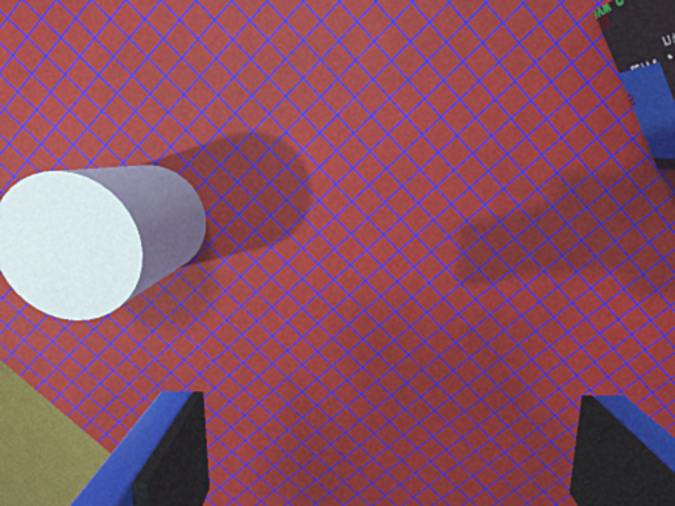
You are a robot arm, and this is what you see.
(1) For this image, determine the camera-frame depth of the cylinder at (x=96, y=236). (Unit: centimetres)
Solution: Around 12.7 centimetres
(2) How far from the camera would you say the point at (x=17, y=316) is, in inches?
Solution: Around 7.7 inches
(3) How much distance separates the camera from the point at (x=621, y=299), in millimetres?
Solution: Around 182 millimetres
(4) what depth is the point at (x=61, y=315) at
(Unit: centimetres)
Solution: Around 13.4 centimetres
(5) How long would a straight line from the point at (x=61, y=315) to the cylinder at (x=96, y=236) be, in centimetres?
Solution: Around 2.9 centimetres
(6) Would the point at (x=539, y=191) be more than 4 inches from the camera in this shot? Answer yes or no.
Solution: Yes
